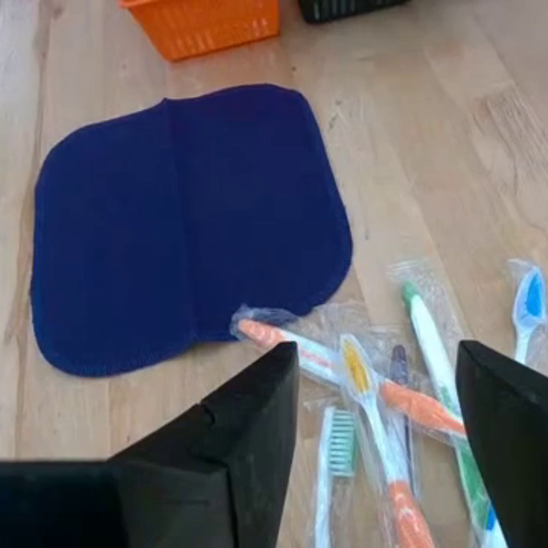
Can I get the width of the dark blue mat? Approximately 190 millimeters.
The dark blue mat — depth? Approximately 296 millimeters.
